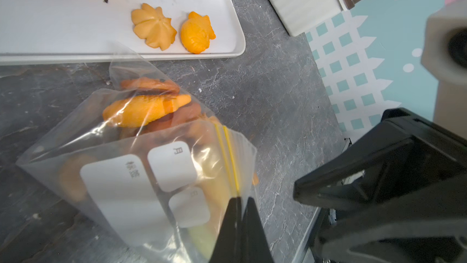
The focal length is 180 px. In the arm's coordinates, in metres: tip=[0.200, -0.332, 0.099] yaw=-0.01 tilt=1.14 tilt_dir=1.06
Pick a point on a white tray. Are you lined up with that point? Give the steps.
White tray: at (34, 25)
Spot straight below the gripper: (163, 206)
Offset right in the picture ≈ -0.109 m
Offset up in the picture ≈ 0.100 m
Picture right, in the arm's axes = (cos(yaw), sin(yaw)) = (cos(-0.01), sin(-0.01)) = (1.000, -0.010)
Picture up, in the arm's axes = (-sin(yaw), cos(yaw)) = (0.010, 1.000)
Move = offset right * picture right + offset up * picture up = -0.109 * (1.000, -0.010) + 0.100 * (0.010, 1.000) = (-0.108, 0.101) m
New position = tip + move = (0.200, -0.332) + (-0.108, 0.101) = (0.092, -0.231) m
Length of the move = sqrt((-0.108)^2 + 0.101^2) = 0.148 m
Lined up (within 0.02 m)? 0.148 >= 0.02, so no
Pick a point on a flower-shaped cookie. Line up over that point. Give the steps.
Flower-shaped cookie: at (154, 29)
Spot straight below the gripper: (163, 206)
Offset right in the picture ≈ -0.042 m
Offset up in the picture ≈ 0.141 m
Picture right, in the arm's axes = (cos(yaw), sin(yaw)) = (cos(-0.01), sin(-0.01)) = (1.000, -0.010)
Picture up, in the arm's axes = (-sin(yaw), cos(yaw)) = (0.010, 1.000)
Move = offset right * picture right + offset up * picture up = -0.042 * (1.000, -0.010) + 0.141 * (0.010, 1.000) = (-0.041, 0.141) m
New position = tip + move = (0.200, -0.332) + (-0.041, 0.141) = (0.159, -0.191) m
Length of the move = sqrt((-0.041)^2 + 0.141^2) = 0.147 m
Lined up before moving (within 0.02 m)? 0.147 >= 0.02, so no
